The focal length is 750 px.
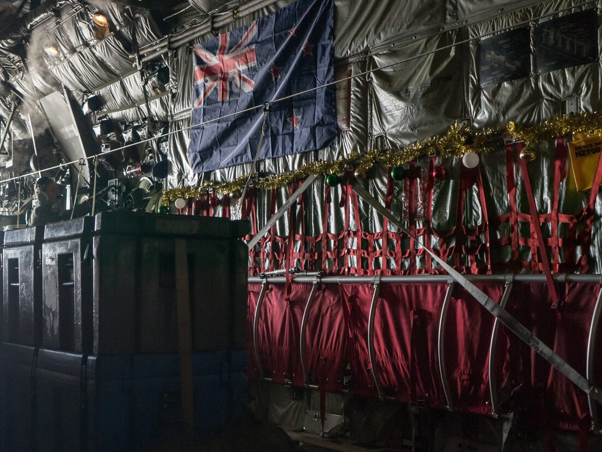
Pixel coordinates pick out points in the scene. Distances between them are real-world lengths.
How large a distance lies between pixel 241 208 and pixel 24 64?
6039 mm

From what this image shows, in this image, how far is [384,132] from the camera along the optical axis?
7.37m

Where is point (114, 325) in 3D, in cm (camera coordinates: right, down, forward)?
(-101, 54, 403)

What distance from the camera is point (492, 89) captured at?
6.41 meters

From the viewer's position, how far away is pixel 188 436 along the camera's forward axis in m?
4.13

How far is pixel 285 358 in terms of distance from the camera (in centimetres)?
821

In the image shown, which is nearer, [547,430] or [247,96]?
[547,430]

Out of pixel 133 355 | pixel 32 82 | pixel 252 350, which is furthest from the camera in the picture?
pixel 32 82

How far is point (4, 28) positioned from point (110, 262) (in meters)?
8.52

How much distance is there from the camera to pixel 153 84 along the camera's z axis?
10.9m

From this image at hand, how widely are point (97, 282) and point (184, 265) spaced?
1.70 ft

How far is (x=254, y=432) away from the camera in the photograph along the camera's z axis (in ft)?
13.5

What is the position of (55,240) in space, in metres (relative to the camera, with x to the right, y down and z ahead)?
(-1.50, 0.09, 4.51)

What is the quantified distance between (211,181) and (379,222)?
3.03 meters

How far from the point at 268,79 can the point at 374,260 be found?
8.58ft

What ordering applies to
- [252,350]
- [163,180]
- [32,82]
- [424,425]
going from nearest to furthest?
[424,425]
[252,350]
[163,180]
[32,82]

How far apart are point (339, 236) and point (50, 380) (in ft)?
13.0

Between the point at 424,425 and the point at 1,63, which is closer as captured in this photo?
the point at 424,425

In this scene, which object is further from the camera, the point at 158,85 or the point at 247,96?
the point at 158,85

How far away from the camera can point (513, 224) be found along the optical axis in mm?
6223

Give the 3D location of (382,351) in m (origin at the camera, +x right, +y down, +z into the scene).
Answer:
(0.76, 1.18, 7.13)

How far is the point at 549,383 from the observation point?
19.1ft

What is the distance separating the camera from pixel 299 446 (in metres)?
4.36
